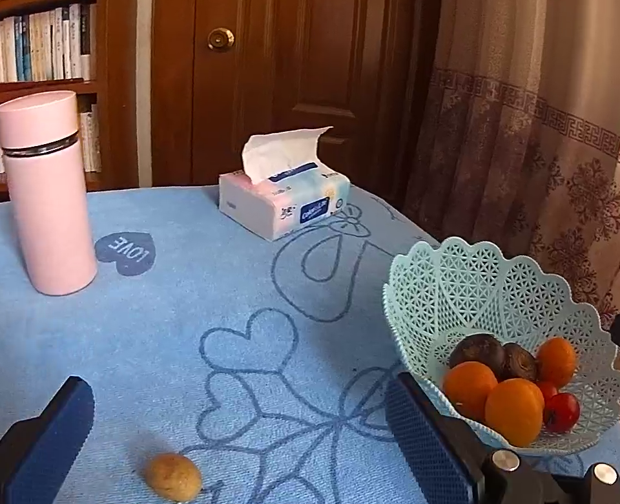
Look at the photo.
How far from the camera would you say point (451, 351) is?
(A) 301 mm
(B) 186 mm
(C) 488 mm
A
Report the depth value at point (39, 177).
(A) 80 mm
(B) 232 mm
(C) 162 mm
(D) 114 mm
B
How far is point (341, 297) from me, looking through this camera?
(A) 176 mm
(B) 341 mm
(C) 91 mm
B
